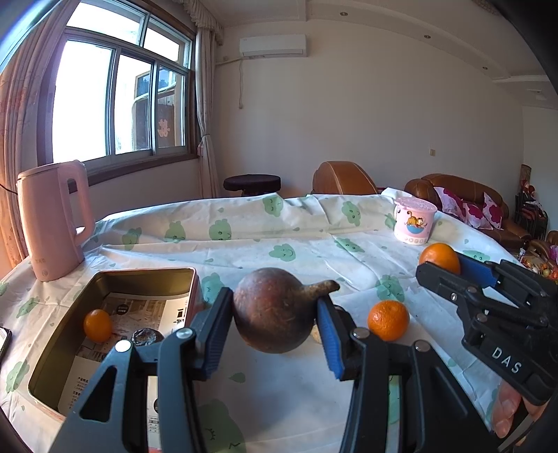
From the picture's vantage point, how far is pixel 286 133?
2262mm

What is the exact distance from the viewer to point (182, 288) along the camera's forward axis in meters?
0.241

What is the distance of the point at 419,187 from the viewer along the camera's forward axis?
1979 millimetres

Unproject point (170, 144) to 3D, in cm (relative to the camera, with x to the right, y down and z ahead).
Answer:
(-104.4, -96.2, 184.8)

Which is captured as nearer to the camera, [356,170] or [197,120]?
[356,170]

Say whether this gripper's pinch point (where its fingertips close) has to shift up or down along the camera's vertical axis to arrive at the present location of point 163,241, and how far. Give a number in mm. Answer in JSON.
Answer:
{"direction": "up", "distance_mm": 30}

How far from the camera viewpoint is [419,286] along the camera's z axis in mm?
255

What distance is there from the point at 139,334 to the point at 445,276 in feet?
0.825

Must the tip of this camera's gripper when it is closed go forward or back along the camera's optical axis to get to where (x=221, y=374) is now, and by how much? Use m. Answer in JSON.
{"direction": "forward", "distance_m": 0.023}

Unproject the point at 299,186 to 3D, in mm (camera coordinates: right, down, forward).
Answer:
(311, -626, 2488)

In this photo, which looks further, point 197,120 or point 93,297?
point 197,120

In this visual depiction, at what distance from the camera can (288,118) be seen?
2183 millimetres

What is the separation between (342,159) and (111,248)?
8.066ft

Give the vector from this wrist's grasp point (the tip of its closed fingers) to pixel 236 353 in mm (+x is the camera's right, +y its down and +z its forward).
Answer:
(-34, 73, 47)

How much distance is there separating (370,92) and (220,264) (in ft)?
8.759

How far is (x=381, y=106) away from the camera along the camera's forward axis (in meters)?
1.939

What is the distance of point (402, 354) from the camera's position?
0.207ft

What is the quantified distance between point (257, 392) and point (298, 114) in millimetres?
2561

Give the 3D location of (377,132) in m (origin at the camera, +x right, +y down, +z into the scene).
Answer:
(1.241, -1.263, 2.086)

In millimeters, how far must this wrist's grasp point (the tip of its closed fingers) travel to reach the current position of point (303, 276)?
170

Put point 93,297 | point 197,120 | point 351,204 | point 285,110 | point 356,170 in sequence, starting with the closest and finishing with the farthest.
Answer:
point 93,297 → point 351,204 → point 356,170 → point 197,120 → point 285,110

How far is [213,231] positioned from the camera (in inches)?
15.71

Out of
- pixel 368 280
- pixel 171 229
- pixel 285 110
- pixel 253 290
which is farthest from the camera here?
pixel 285 110

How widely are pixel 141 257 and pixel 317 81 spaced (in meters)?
2.577

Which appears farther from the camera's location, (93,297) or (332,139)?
(332,139)

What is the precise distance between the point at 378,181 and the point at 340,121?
2.836 feet

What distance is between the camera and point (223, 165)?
2.465 metres
